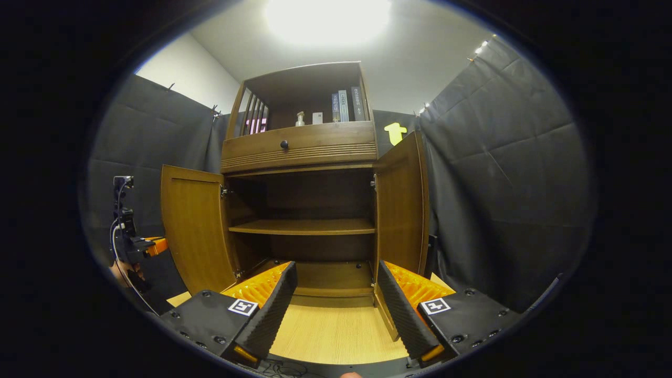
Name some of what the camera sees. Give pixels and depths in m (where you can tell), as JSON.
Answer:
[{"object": "wooden shoe cabinet", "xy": [299, 152], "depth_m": 0.499}, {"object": "light wooden floor", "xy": [331, 330]}]

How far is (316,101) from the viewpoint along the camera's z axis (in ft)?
2.789

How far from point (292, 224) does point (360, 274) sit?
38.9cm

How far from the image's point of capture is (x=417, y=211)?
231 millimetres

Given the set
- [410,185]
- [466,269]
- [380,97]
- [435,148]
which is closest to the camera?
[410,185]

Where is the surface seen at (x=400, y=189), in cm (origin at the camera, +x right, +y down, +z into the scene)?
(11.8, -0.8, 30.0)

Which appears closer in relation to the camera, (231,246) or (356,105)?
(231,246)

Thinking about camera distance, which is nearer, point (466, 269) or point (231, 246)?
point (231, 246)

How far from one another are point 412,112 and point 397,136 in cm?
39.5

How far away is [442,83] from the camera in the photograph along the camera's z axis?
3.930 feet

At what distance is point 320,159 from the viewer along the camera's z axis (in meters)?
0.492

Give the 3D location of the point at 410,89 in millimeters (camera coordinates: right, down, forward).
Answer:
(758, -1216, 1317)

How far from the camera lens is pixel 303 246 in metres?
0.834

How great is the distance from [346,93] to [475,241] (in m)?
1.119

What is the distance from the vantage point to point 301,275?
26.39 inches

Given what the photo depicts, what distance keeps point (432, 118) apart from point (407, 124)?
0.301 meters

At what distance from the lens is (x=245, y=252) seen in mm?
598

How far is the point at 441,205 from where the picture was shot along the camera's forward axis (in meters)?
1.027
